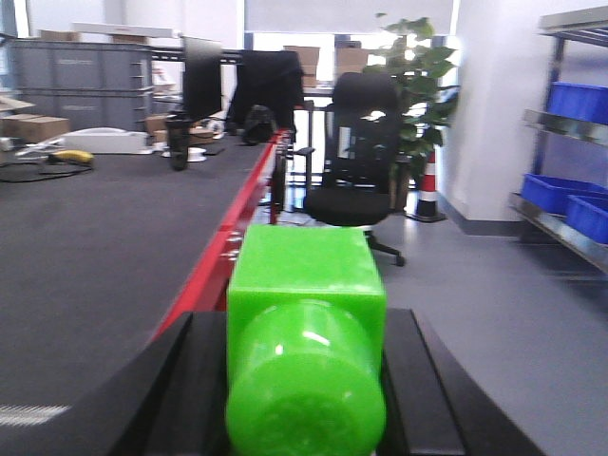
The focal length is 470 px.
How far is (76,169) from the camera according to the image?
62.80 inches

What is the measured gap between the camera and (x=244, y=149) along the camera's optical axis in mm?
2256

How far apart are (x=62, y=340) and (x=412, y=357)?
2.041 feet

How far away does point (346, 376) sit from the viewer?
3.17 inches

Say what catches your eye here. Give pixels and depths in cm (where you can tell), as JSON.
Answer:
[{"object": "potted plant", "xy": [418, 71]}, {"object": "bright green block", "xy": [304, 277], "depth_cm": 9.5}]

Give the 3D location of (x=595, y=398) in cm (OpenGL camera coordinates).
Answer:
(129.4, -82.6, -204.0)

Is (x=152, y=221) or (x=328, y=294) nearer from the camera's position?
(x=328, y=294)

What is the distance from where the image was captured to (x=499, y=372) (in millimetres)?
2214

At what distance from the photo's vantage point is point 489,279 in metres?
3.159

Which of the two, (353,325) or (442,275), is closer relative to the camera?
(353,325)

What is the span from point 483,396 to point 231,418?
47 millimetres

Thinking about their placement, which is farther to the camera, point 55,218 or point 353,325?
point 55,218

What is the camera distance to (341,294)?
0.299 ft

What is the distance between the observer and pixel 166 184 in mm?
1447

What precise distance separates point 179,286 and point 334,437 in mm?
719

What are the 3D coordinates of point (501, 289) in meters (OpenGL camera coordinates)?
(1.319, -0.525, -3.032)

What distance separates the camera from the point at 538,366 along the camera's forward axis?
7.412 ft

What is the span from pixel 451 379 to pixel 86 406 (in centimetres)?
6.5
